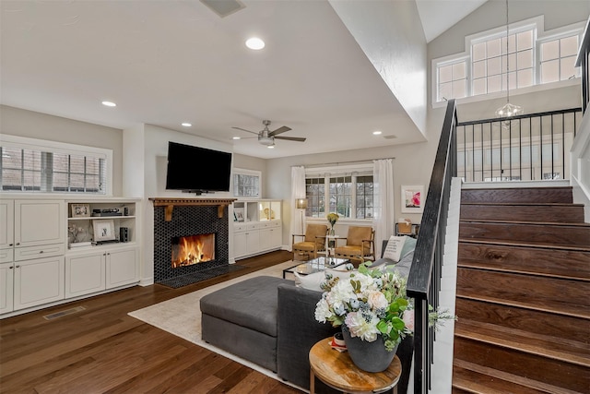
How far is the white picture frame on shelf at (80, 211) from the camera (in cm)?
428.7
